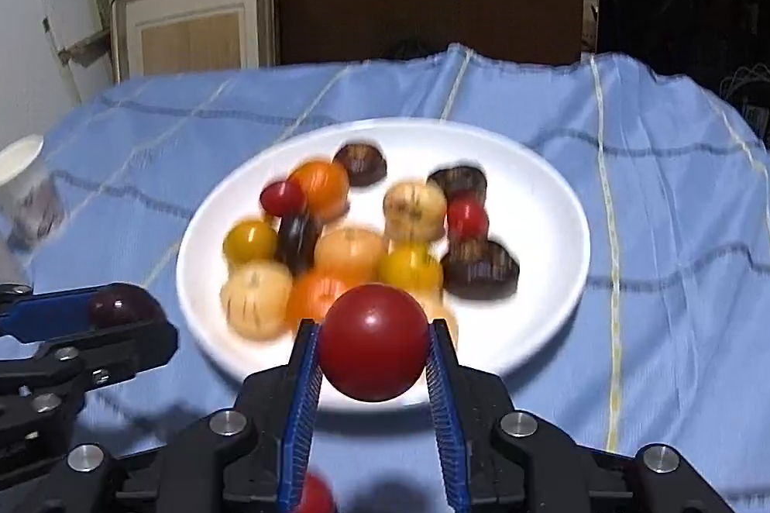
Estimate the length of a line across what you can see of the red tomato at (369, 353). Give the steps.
True span ~ 2.8 cm
Opposite edges: (355, 398), (390, 288)
Span in the image = sqrt((390 - 355)**2 + (398 - 288)**2) = 115 px
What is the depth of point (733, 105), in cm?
94.3
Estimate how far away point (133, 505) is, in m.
0.06
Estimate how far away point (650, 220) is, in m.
0.31
